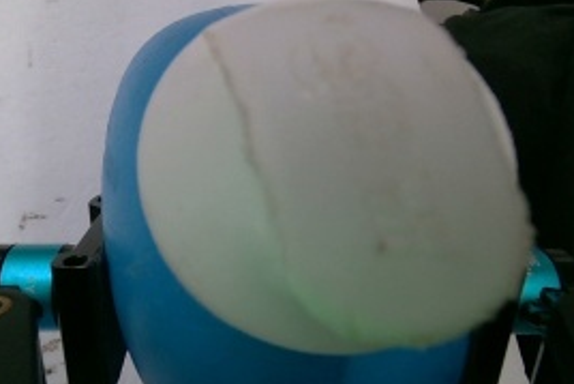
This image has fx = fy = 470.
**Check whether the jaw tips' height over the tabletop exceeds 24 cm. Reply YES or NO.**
NO

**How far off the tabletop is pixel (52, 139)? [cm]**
0.0 cm

